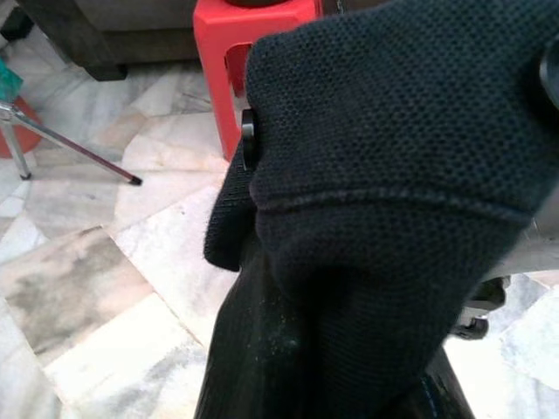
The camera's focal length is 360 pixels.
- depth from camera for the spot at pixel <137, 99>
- 130.1 centimeters
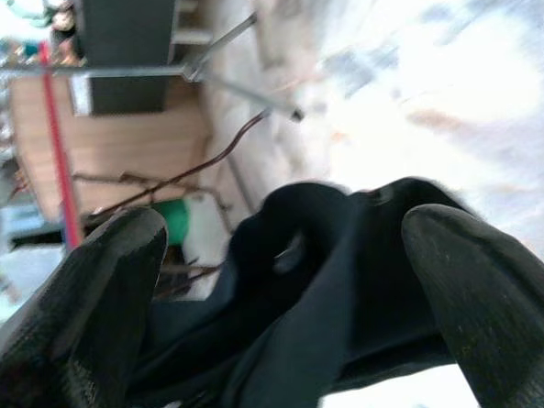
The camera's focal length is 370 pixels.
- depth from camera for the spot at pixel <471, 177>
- 82.0 centimeters
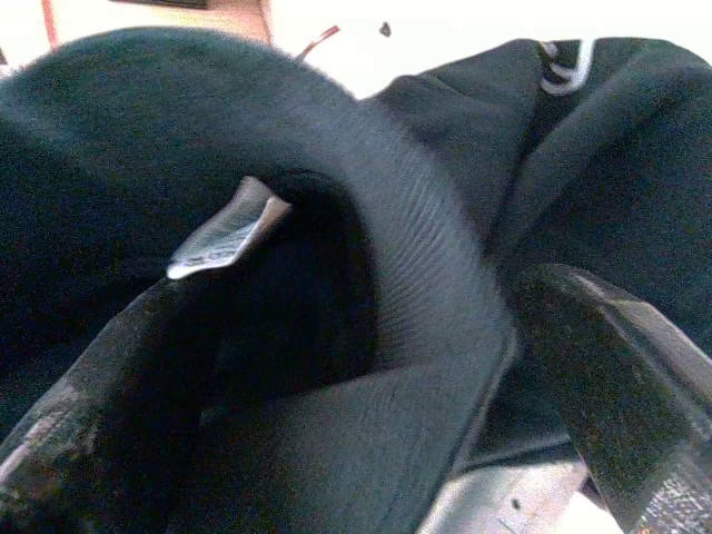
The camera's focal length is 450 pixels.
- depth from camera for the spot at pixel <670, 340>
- 6.3 centimeters
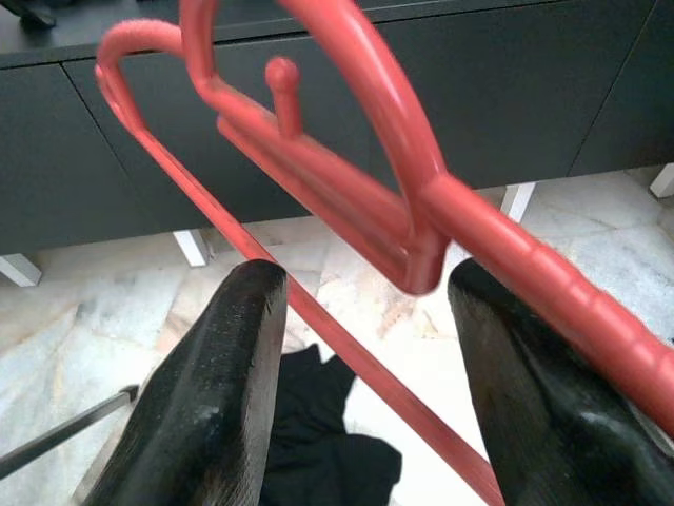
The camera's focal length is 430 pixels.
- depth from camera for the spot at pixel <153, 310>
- 91.3 centimeters
